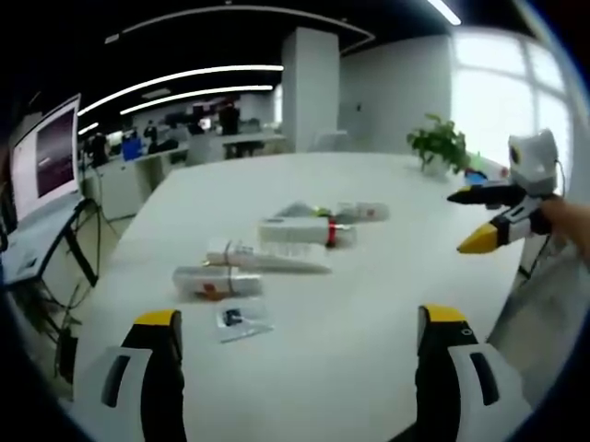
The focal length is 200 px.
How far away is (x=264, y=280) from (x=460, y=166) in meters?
1.11

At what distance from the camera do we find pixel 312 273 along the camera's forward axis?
0.924ft

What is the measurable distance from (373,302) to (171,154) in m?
2.73

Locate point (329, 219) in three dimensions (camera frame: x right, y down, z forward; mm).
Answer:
(53, -2, 350)

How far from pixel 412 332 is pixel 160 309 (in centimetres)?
32.6

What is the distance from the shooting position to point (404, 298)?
0.23 meters

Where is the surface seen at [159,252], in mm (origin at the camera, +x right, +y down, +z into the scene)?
(-268, 61, 302)

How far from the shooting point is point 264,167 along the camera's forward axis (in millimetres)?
856

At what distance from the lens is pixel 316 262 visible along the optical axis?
0.29m

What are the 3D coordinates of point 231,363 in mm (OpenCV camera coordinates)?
(-70, 147, 155)

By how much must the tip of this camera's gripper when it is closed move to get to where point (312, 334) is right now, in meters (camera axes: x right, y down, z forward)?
(0.016, 0.076, 0.069)

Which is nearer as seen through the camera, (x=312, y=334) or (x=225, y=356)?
(x=225, y=356)

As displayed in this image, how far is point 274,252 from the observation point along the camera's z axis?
28.6 centimetres

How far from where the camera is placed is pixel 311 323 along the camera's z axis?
20.7cm

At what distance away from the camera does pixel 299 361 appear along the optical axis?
0.16 metres

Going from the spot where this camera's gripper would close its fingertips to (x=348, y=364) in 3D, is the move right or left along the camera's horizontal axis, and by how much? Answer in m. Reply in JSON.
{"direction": "right", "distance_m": 0.053}

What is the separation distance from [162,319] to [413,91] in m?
3.09

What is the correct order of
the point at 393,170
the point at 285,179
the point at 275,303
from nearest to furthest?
the point at 275,303
the point at 285,179
the point at 393,170

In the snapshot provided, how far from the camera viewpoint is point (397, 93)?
2182 millimetres

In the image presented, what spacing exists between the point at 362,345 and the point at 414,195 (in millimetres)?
567

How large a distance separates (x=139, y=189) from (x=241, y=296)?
249.3 centimetres

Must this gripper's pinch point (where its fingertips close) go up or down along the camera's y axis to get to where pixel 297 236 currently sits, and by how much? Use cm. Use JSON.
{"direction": "up", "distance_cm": 2.5}

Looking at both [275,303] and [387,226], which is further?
[387,226]

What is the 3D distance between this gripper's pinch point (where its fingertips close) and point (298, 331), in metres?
0.10

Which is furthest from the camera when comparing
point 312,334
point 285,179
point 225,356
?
point 285,179

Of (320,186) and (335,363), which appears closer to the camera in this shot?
(335,363)

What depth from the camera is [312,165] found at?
890 millimetres
